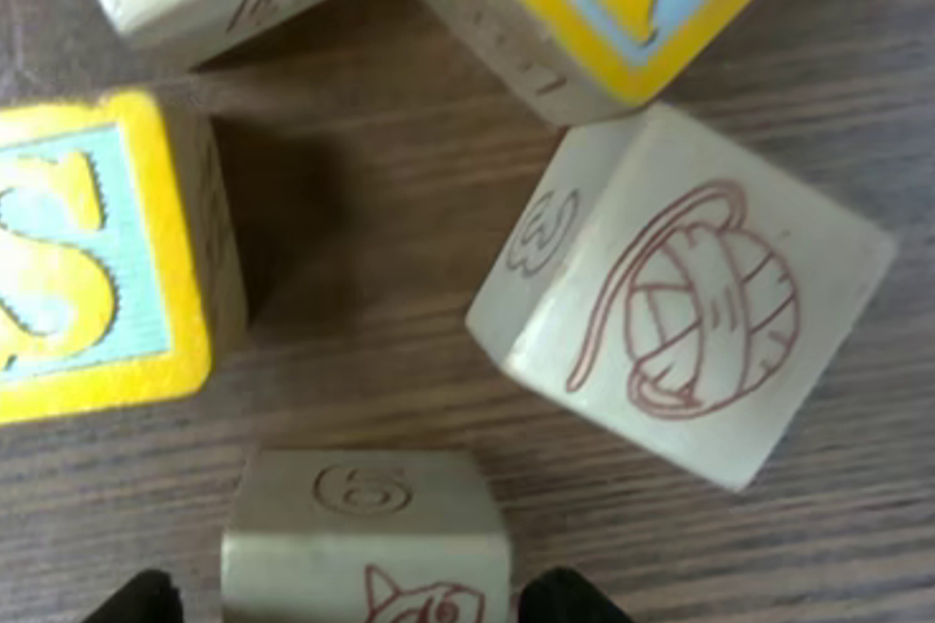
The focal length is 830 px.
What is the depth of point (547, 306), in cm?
8.1
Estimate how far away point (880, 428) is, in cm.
11.5
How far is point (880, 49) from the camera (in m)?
0.106
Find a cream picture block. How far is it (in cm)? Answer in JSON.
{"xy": [682, 316], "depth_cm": 8.1}
